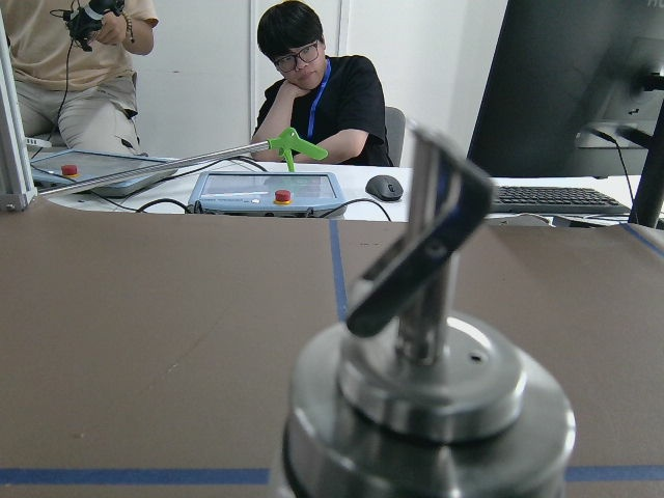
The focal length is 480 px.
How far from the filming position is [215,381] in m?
0.33

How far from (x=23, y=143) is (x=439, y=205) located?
62.6 centimetres

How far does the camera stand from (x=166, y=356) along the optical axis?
0.35m

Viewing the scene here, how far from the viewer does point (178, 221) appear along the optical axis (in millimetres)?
591

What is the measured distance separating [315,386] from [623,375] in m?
0.36

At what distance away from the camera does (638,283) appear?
0.51 meters

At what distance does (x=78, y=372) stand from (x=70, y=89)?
1.45 metres

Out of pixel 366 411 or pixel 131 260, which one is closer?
pixel 366 411

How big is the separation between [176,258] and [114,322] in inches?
4.78

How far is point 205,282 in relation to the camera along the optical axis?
457mm

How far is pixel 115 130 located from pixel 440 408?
1.53 meters

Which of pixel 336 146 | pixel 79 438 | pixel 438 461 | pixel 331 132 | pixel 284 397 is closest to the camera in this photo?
pixel 438 461

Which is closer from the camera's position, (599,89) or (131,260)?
(131,260)

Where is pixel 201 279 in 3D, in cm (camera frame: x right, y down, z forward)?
(-12.7, 3.1, 46.2)

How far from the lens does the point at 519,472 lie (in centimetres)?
7.5

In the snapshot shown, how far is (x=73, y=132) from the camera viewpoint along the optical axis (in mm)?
1420

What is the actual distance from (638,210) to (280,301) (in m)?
0.61

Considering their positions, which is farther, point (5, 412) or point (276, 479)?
point (5, 412)

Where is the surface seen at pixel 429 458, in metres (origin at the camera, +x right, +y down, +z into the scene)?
(0.015, 0.034, 0.077)

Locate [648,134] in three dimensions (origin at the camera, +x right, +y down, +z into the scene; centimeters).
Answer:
(51.9, -18.6, 78.6)

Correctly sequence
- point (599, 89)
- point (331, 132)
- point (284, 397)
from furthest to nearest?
point (331, 132) → point (599, 89) → point (284, 397)

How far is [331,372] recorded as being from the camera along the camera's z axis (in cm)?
9.3

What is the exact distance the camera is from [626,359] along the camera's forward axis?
1.258ft
